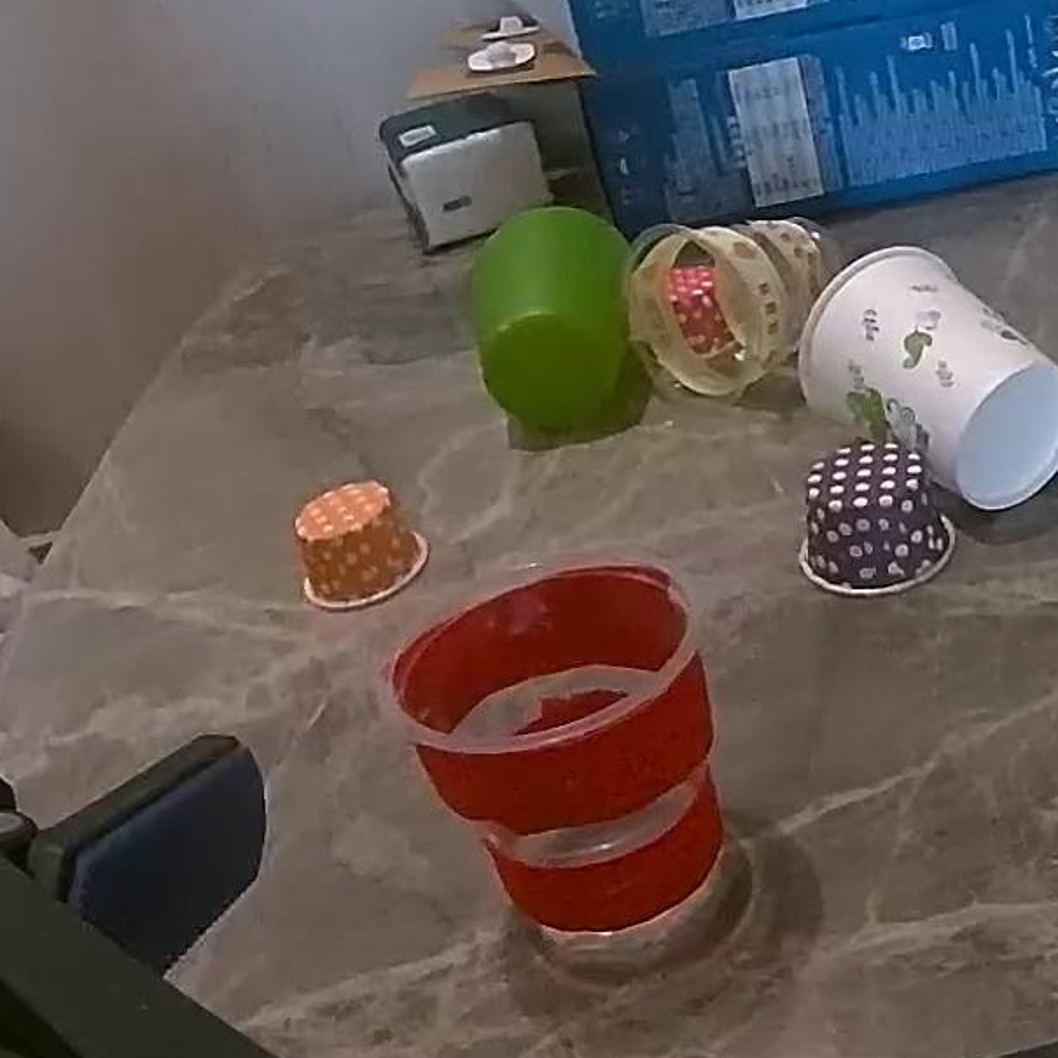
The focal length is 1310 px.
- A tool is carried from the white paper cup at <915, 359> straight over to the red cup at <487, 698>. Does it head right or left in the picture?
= left
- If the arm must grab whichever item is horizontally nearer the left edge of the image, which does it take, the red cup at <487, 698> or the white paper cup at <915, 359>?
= the red cup
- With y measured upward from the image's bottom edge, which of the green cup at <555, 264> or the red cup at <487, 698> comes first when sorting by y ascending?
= the red cup
